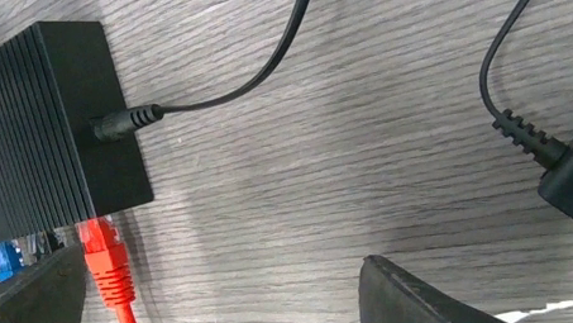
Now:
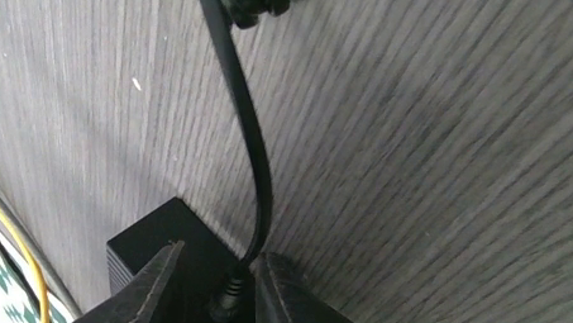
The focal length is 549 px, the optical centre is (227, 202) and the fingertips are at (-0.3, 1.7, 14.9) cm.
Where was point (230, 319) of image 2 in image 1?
[109, 140]
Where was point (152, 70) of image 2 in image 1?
out of view
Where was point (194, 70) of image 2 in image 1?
out of view
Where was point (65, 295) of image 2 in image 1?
out of view
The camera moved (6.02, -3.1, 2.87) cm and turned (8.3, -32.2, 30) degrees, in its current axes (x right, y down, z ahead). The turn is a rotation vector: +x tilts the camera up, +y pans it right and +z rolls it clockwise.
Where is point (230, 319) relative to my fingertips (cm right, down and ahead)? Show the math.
Same point in image 1: (109, 140)
Lens distortion: small
Corrected for the turn = (109, 140) rotated by (-8.3, 32.2, -30) degrees = (418, 204)
Parallax in x = 418 − 230 = 188 px
Pixels from centre = 418 − 227 = 191 px
Depth = (focal length × move right − pixels from centre × move ahead) ÷ parallax = (549 × 6.02 − 191 × 2.87) ÷ 188 = (3304.98 − 548.17) ÷ 188 = 2756.81 ÷ 188 = 14.7 cm
Right of the camera = (x − centre x) × depth ÷ focal length = (230 − 227) × 14.7 ÷ 549 = 0.1 cm
Down from the camera = (y − centre y) × depth ÷ focal length = (319 − 202) × 14.7 ÷ 549 = 3.1 cm
Offset = (right, down, depth) − fingertips = (0.1, 3.1, 14.7) − (-0.3, 1.7, 14.9) = (0.4, 1.4, -0.2) cm
Would the fingertips close on that exact spot? yes
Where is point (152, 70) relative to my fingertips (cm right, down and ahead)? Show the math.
Same point in image 1: out of view, so can't triangulate
Estimated depth ≈ 14.9 cm
Right of the camera = (x − centre x) × depth ÷ focal length = (152 − 227) × 14.9 ÷ 549 = -2.0 cm
Down from the camera = (y − centre y) × depth ÷ focal length = (70 − 202) × 14.9 ÷ 549 = -3.6 cm
Offset = (right, down, depth) − fingertips = (-2.0, -3.6, 14.9) − (-0.3, 1.7, 14.9) = (-1.7, -5.3, 0.0) cm
Would the fingertips close on that exact spot? no
